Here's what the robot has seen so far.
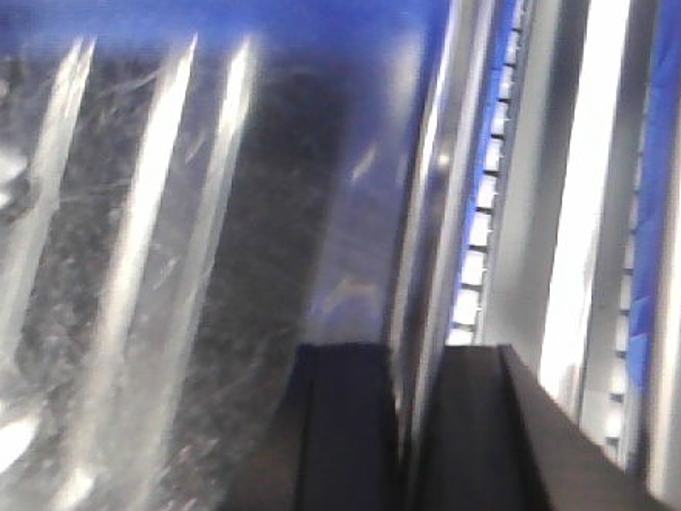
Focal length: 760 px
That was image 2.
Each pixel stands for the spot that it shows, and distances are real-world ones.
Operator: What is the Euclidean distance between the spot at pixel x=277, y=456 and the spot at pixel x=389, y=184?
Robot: About 16.0 cm.
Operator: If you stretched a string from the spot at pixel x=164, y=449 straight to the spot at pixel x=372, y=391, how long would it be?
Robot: About 13.6 cm.
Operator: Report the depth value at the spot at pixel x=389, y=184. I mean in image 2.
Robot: About 24.7 cm.
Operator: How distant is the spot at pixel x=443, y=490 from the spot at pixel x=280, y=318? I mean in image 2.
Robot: About 14.3 cm.
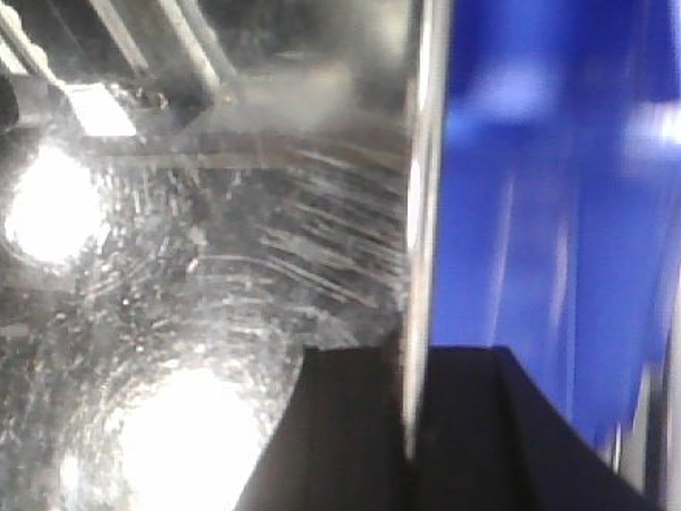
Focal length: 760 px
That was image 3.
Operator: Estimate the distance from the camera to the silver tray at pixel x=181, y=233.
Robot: About 24.5 cm.
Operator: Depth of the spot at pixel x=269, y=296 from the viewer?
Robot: About 22.3 cm.
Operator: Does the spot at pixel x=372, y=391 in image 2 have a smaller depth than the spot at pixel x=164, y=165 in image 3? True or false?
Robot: True.
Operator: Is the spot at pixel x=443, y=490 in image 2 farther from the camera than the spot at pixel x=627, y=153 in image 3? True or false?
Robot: False.
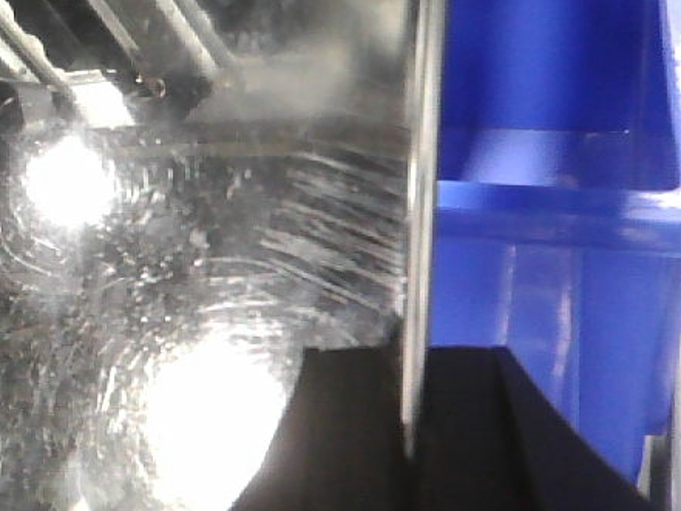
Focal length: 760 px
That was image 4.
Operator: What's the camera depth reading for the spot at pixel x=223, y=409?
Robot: About 16.4 cm.
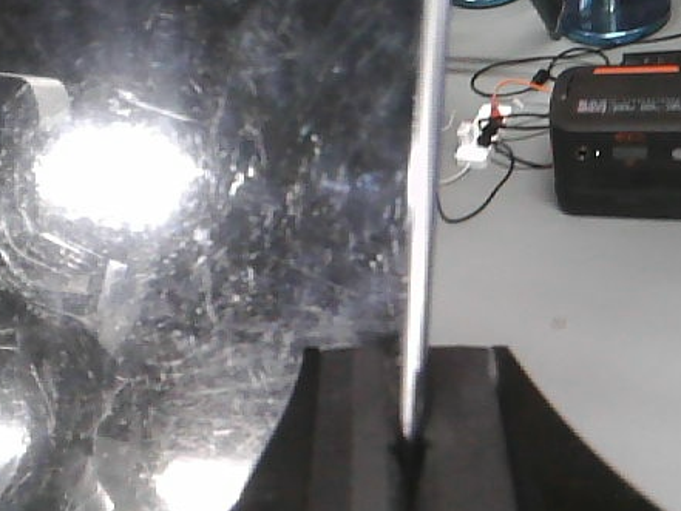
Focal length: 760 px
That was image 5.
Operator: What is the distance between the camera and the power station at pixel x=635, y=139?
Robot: About 144.8 cm.
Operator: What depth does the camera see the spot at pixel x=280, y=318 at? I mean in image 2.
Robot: About 23.1 cm.
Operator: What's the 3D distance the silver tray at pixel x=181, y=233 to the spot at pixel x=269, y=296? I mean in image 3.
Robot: About 4.1 cm.
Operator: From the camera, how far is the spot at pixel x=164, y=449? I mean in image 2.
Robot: About 22.6 cm.
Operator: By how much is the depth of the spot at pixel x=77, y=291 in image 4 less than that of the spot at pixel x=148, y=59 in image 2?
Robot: 5.7 cm.
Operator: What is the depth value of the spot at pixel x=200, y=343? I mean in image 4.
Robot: About 17.5 cm.
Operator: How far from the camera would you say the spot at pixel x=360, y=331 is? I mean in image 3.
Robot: About 20.9 cm.
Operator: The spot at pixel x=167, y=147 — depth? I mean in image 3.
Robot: About 26.4 cm.
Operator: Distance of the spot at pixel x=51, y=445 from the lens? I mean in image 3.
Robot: About 24.4 cm.
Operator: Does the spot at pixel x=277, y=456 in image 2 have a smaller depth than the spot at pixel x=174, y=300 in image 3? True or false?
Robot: True.
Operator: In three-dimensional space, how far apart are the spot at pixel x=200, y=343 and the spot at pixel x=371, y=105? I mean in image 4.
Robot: About 6.5 cm.
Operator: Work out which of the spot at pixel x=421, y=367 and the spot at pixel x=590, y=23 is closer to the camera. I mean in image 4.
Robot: The spot at pixel x=421, y=367.
